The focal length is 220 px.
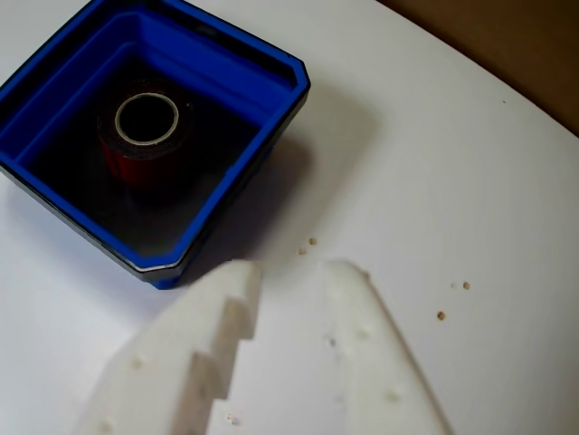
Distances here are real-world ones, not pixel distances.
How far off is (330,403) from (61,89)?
0.45m

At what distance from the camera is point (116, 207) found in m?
0.25

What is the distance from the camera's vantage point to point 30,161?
240 millimetres

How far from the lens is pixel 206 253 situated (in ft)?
0.86

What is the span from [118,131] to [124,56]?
11.9 centimetres

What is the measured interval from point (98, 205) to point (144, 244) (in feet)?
0.23

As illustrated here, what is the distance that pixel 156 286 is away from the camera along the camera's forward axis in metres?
0.25

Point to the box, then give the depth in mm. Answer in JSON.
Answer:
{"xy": [227, 82], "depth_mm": 264}

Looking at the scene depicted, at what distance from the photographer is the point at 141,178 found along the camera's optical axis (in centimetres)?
24.2

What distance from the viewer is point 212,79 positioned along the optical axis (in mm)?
269

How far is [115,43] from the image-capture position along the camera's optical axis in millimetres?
257

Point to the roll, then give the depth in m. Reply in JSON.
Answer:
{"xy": [136, 169], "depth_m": 0.235}

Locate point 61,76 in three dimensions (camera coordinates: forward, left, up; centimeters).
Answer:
(23.1, 23.6, 14.9)

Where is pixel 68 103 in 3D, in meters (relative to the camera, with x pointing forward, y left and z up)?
(0.244, 0.239, 0.127)

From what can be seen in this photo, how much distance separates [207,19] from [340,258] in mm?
301

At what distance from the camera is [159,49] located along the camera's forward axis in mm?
267
